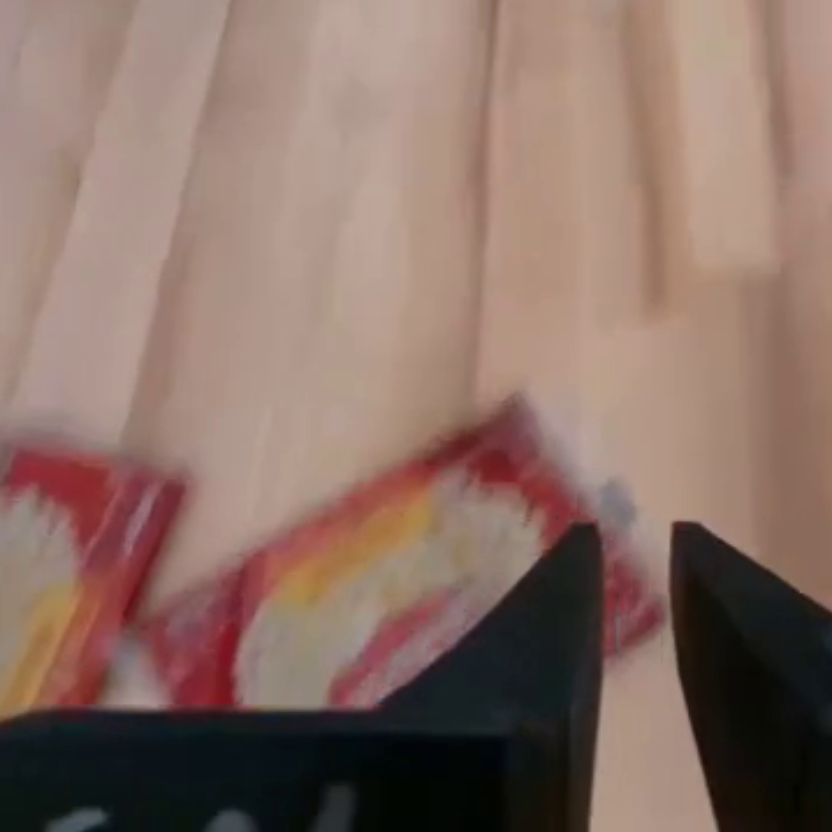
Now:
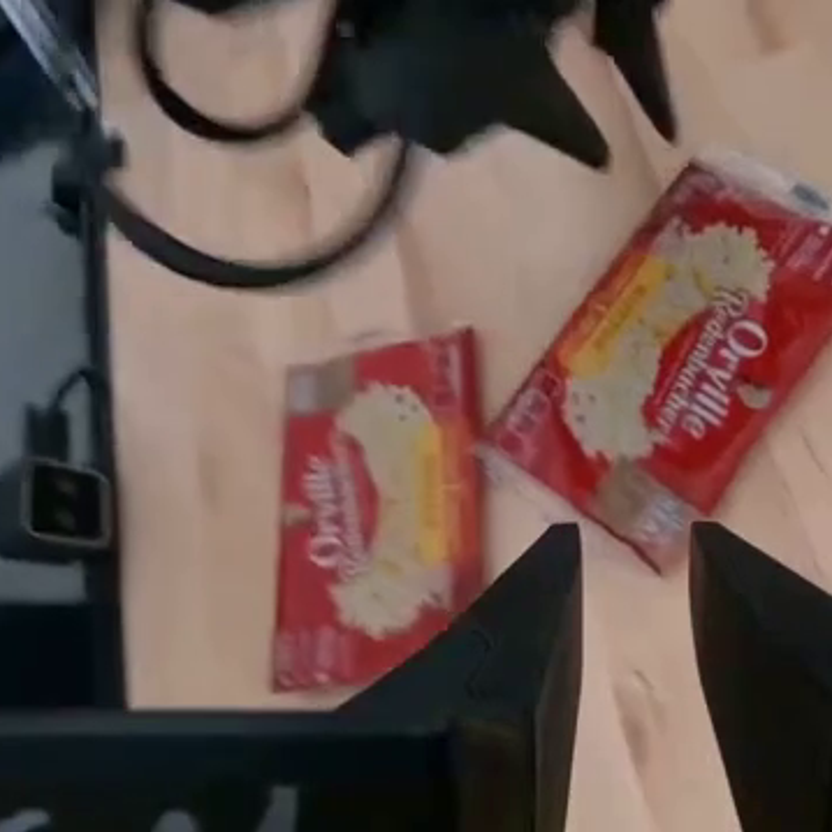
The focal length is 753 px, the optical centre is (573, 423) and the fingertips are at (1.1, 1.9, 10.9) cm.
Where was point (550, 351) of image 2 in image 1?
[260, 554]
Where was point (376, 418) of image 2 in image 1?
[6, 542]
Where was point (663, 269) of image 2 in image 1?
[430, 520]
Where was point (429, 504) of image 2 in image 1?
[19, 688]
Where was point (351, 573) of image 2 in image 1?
out of view
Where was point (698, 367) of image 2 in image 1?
[419, 649]
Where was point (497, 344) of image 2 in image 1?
[209, 507]
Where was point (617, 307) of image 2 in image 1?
[359, 539]
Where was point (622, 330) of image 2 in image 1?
[352, 568]
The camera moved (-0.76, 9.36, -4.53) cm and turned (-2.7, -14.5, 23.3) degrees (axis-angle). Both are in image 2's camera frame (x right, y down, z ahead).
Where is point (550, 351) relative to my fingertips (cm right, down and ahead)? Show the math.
In image 1: (260, 554)
Lens distortion: small
Without the rotation = (260, 554) rotated by (2.7, 14.5, -23.3) degrees = (527, 580)
Shift in y = 580 - 351 = 229 px
Pixels from centre = 580 - 423 = 157 px
Depth = (focal length * move down - pixels from centre * move ahead) / shift = (753 * 9.36 - 157 * (-4.53)) / 229 = (7048.08 - (-711.21)) / 229 = 7759.29 / 229 = 33.9 cm
Right of the camera = (x - centre x) * depth / focal length = (550 - 573) * 33.9 / 753 = -1.0 cm
Down from the camera = (y - centre y) * depth / focal length = (351 - 423) * 33.9 / 753 = -3.2 cm
From the fingertips = (right, down, depth) - fingertips = (-1.0, -3.2, 33.9) - (1.1, 1.9, 10.9) = (-2.1, -5.1, 23.0) cm
Would the fingertips close on that exact spot? no
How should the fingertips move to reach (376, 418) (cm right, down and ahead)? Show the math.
In image 1: (6, 542)
Lens distortion: small
Without the rotation = (6, 542) rotated by (2.7, 14.5, -23.3) degrees = (331, 644)
Shift in y = 644 - 418 = 226 px
Pixels from centre = 644 - 423 = 221 px
Depth = (focal length * move down - pixels from centre * move ahead) / shift = (753 * 9.36 - 221 * (-4.53)) / 226 = (7048.08 - (-1001.13)) / 226 = 8049.21 / 226 = 35.6 cm
Right of the camera = (x - centre x) * depth / focal length = (376 - 573) * 35.6 / 753 = -9.3 cm
Down from the camera = (y - centre y) * depth / focal length = (418 - 423) * 35.6 / 753 = -0.2 cm
From the fingertips = (right, down, depth) - fingertips = (-9.3, -0.2, 35.6) - (1.1, 1.9, 10.9) = (-10.4, -2.1, 24.7) cm
Would the fingertips close on that exact spot? no
